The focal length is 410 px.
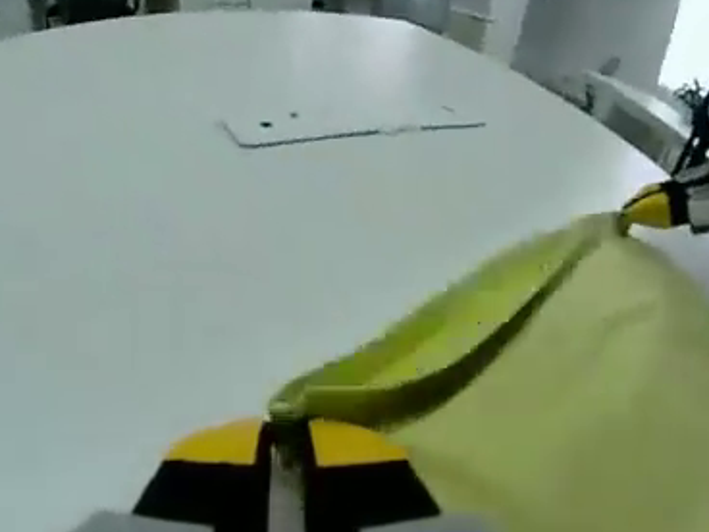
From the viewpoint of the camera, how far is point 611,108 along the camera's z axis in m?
1.898

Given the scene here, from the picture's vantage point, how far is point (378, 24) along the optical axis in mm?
843

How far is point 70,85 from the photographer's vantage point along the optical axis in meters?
0.326

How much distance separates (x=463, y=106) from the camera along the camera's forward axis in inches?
18.56

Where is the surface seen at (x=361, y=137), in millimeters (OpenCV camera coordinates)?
(8, -109, 337)

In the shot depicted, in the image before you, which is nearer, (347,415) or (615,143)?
(347,415)

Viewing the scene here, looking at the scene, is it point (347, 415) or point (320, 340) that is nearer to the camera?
point (347, 415)

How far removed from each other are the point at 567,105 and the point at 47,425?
87.9 cm

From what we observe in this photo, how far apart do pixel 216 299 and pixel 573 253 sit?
0.238 metres

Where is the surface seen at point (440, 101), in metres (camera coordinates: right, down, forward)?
(0.111, -0.198, 0.464)

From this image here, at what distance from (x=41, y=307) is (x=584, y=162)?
56.0cm

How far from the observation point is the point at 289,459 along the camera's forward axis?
0.124 m

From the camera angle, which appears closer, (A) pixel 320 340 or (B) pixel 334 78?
(A) pixel 320 340

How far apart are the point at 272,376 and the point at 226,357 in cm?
2.0

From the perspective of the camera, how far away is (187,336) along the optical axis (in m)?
0.157

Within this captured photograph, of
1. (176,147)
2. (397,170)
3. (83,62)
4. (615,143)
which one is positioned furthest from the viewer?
(615,143)

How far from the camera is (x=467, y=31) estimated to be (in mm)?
3396

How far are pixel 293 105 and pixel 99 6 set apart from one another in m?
2.876

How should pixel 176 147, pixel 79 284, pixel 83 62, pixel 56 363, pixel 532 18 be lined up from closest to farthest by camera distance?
pixel 56 363, pixel 79 284, pixel 176 147, pixel 83 62, pixel 532 18

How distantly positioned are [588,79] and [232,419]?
2.394m

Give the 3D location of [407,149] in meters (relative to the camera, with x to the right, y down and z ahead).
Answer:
(0.048, -0.099, 0.340)

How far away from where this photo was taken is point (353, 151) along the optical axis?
12.34 inches

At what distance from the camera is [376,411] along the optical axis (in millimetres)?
136
